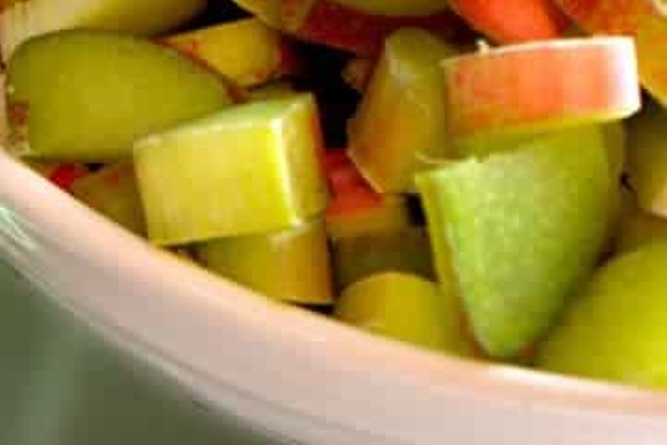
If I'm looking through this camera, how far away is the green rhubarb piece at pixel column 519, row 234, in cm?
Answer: 39.8
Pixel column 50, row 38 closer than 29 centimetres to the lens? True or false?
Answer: false
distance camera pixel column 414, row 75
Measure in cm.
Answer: 41.1
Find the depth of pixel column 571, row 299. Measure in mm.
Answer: 403
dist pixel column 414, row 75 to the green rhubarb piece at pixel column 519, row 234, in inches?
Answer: 1.1
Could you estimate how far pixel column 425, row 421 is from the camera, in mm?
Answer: 383
